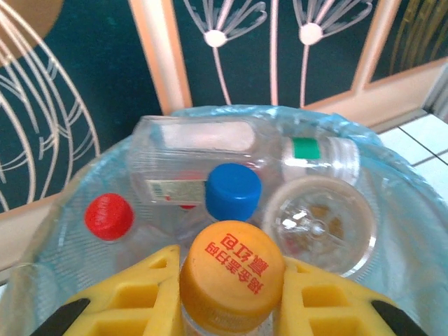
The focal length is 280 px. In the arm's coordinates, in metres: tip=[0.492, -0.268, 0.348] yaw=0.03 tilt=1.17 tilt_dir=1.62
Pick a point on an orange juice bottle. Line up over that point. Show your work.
Orange juice bottle: at (232, 266)
Where the gripper would land: (226, 270)
Offset right in the picture ≈ 0.002 m
Offset up in the picture ≈ -0.007 m
Picture right, in the arm's axes = (cos(yaw), sin(yaw)) = (cos(0.03), sin(0.03)) = (1.000, 0.030)
Picture up, in the arm's axes = (-sin(yaw), cos(yaw)) = (-0.030, 1.000)
Move = offset right · picture right + offset up · picture up = 0.002 · (1.000, 0.030) + (-0.007) · (-0.030, 1.000) = (0.002, -0.007) m
Target = tip + move = (0.492, -0.268) + (0.002, -0.007) = (0.494, -0.275) m
Length of the move = √(0.002² + (-0.007)²) = 0.007 m
Lined up before moving (within 0.02 m)? 0.007 < 0.02, so yes
